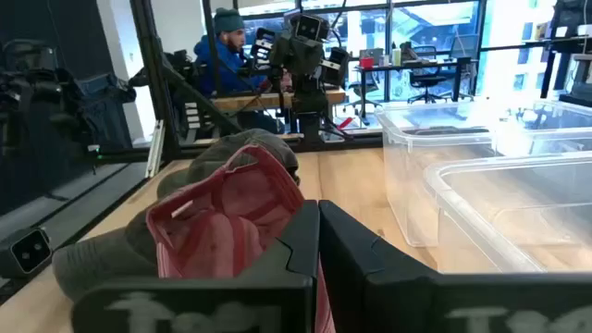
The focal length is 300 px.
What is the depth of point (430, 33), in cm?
390.0
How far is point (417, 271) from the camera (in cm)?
5.9
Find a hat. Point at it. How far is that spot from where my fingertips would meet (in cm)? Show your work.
Where the fingertips would meet: pixel (323, 218), depth ≈ 10.9 cm
Hat: pixel (228, 22), depth ≈ 174.3 cm
Forward = object depth - fingertip depth = 174.3 - 10.9 = 163.4 cm
Right of the fingertips ≈ -39.2 cm
Down from the fingertips ≈ -86.3 cm
Distance = sqrt(forward^2 + right^2 + down^2) = sqrt(163.4^2 + (-39.2)^2 + (-86.3)^2) = 188.9 cm
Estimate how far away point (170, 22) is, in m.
3.096
